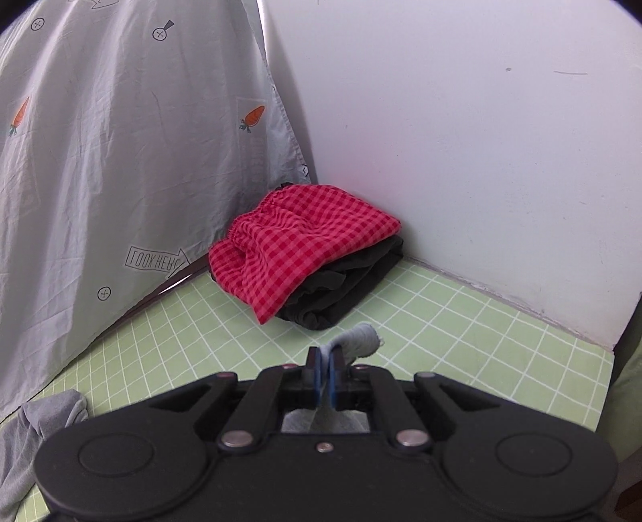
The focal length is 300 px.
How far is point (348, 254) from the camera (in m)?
0.381
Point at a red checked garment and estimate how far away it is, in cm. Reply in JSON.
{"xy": [301, 227], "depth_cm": 37.7}
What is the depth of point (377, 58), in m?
0.323
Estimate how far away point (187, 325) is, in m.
0.463
